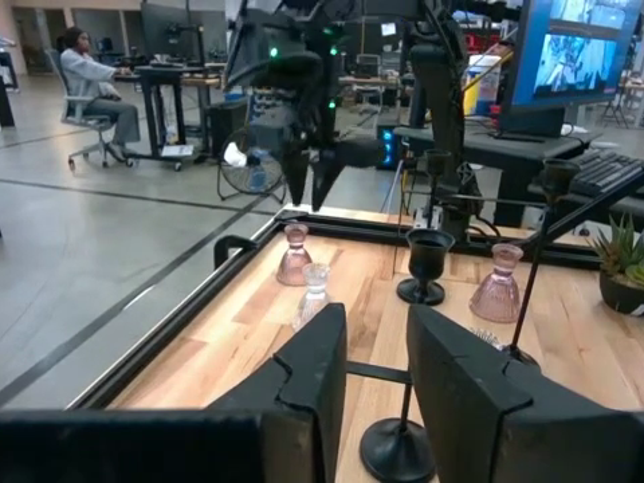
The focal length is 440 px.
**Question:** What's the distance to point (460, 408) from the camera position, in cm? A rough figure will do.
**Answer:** About 7 centimeters.

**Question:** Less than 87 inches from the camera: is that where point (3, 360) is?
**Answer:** Yes.

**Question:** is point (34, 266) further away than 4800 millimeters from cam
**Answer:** No.

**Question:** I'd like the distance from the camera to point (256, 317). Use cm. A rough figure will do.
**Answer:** About 58 centimeters.

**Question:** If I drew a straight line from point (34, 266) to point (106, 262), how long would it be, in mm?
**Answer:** About 378 millimeters.

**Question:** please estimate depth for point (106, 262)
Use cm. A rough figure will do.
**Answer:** About 238 centimeters.

